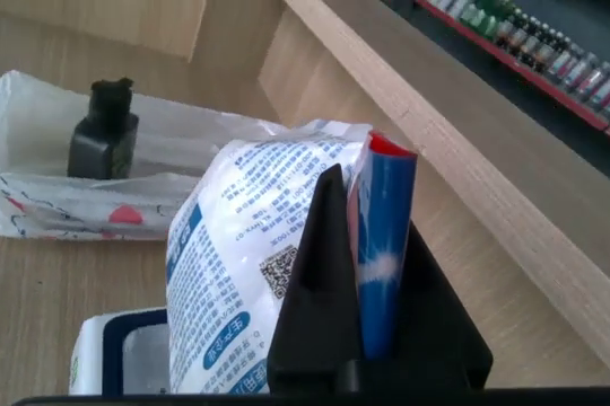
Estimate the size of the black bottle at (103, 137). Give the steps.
True size ≈ 8.7 cm
Edges: (96, 178), (113, 82)
Apparent size = √((113 - 96)² + (178 - 82)²) = 97 px
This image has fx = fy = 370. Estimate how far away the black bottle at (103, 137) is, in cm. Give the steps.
Distance = focal length · true size / apparent size = 370 · 8.7 / 97 = 33.2 cm
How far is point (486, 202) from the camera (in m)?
0.178
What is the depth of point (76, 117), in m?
0.417
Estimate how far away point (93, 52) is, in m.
0.588
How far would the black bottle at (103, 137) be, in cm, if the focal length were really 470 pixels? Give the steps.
Distance = focal length · true size / apparent size = 470 · 8.7 / 97 = 42.2 cm
